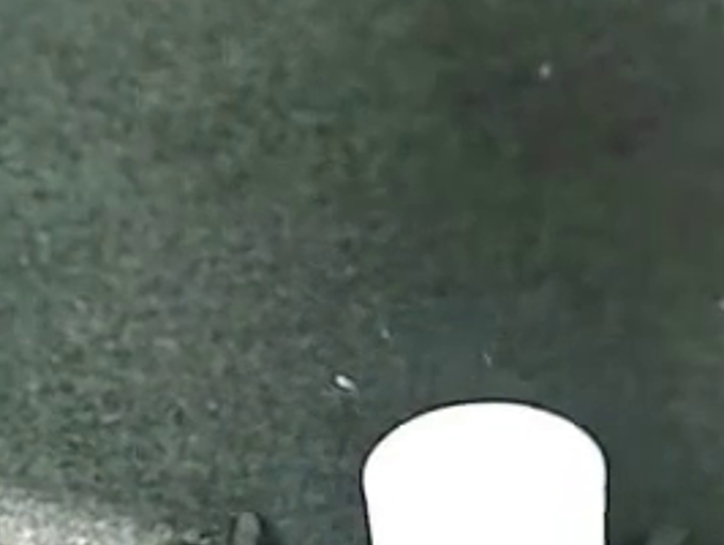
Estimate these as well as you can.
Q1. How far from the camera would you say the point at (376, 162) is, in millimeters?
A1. Maybe 103 mm.

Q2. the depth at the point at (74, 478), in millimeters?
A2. Somewhere near 120 mm.

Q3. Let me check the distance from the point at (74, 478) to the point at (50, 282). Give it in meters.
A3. The distance is about 0.02 m.

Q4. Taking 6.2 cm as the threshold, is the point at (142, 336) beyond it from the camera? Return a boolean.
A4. true

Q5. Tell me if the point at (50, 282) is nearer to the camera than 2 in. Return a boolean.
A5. false

